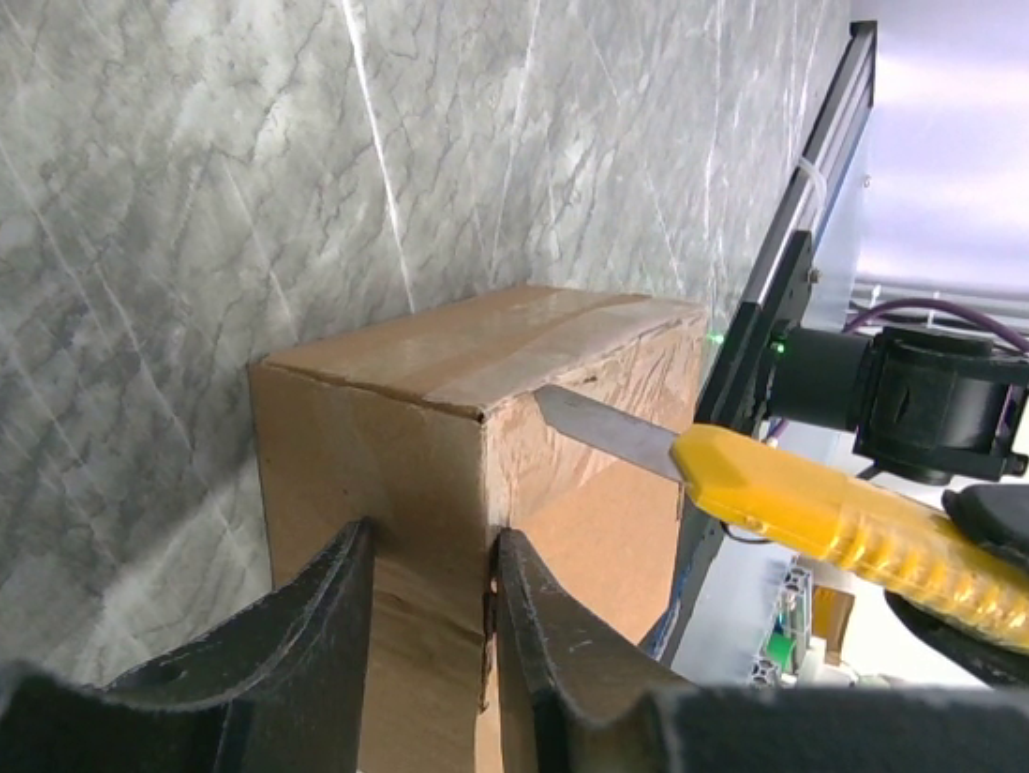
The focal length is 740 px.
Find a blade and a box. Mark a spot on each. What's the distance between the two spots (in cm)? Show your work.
Blade: pixel (572, 413), depth ~ 13.7 cm
Box: pixel (402, 423), depth ~ 13.3 cm
Offset across the image ~ 3.2 cm
Depth offset = 13.7 - 13.3 = 0.4 cm
Distance = sqrt(offset across the image**2 + depth offset**2) = sqrt(3.2**2 + 0.4**2) = 3.2 cm
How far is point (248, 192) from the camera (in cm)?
14.6
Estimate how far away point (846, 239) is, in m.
0.658
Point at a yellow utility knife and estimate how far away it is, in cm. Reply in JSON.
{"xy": [898, 543], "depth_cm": 11.5}
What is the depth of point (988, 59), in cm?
54.8
